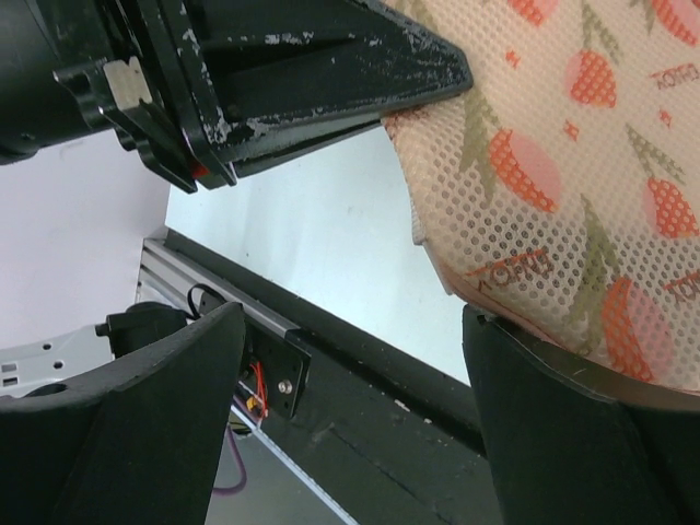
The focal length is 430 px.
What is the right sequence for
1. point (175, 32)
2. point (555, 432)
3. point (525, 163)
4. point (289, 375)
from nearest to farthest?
point (555, 432), point (175, 32), point (525, 163), point (289, 375)

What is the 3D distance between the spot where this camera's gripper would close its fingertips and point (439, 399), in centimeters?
20.5

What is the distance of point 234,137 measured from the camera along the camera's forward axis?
0.115 meters

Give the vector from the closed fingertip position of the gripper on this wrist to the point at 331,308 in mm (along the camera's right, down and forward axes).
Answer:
(-20, 31, 239)

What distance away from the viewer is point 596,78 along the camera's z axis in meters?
0.146

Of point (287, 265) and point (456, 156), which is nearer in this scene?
point (456, 156)

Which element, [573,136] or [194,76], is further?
[573,136]

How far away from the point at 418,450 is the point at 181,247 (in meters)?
0.437

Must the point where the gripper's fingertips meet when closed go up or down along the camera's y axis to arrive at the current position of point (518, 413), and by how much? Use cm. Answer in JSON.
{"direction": "down", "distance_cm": 2.0}

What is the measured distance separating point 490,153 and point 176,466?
11.6cm

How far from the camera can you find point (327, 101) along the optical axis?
0.122m

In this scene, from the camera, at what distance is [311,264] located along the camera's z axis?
40.8cm

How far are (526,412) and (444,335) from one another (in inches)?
8.74

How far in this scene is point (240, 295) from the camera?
0.482m

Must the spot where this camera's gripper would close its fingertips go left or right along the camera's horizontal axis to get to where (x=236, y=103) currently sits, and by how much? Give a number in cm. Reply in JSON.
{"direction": "left", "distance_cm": 3.1}

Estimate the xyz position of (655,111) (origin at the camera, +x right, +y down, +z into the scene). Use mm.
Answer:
(105, -50, 150)

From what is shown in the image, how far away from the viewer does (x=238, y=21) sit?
0.375 ft

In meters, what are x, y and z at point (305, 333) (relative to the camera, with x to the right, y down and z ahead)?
(-0.048, 0.076, 0.418)

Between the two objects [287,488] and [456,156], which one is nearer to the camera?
[456,156]

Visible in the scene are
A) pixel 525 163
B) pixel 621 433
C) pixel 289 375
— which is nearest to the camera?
pixel 621 433

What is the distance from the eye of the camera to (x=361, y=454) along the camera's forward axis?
35.9cm

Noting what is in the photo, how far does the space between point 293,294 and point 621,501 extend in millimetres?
378

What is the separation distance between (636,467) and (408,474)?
0.303 m

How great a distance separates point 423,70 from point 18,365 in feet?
1.176

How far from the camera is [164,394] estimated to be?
8.9 cm

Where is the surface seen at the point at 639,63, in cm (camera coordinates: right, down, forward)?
(10.2, -6.8, 15.4)

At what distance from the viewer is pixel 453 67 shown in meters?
0.132
